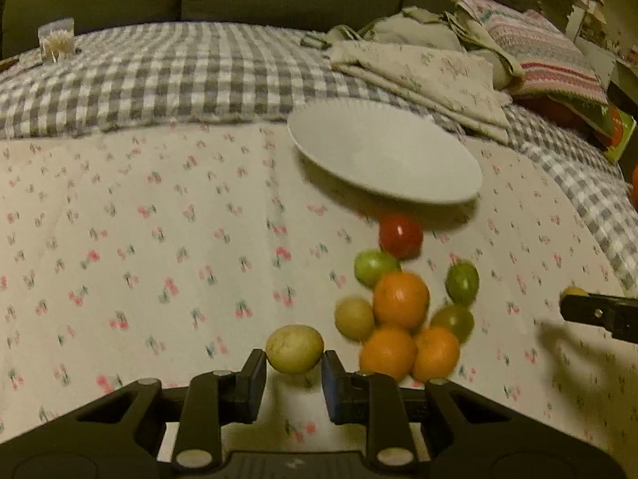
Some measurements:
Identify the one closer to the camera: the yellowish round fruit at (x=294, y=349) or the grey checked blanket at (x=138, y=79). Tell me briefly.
Looks like the yellowish round fruit.

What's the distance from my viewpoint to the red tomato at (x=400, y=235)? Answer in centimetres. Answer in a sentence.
It's about 26 cm away.

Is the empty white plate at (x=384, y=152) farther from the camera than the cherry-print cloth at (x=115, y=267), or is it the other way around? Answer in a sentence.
I'd go with the empty white plate.

